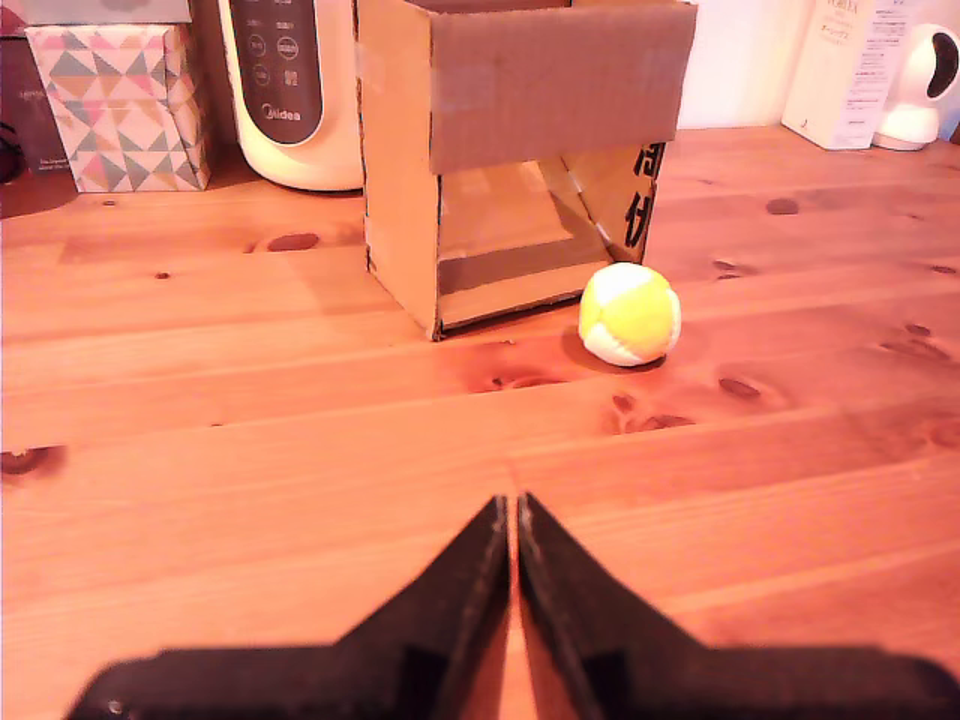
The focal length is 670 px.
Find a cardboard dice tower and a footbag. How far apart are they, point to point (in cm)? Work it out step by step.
Cardboard dice tower: at (518, 143), depth ≈ 36.2 cm
Footbag: at (632, 315), depth ≈ 36.6 cm
Offset in the image plane ≈ 11.1 cm
Depth offset = 36.6 − 36.2 = 0.4 cm
Total distance = √(offset in the image plane² + depth offset²) = √(11.1² + 0.4²) = 11.1 cm
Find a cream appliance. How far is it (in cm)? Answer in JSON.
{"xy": [293, 90], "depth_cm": 50.1}
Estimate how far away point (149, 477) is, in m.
0.308
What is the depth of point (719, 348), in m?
0.410
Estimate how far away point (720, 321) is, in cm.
43.5
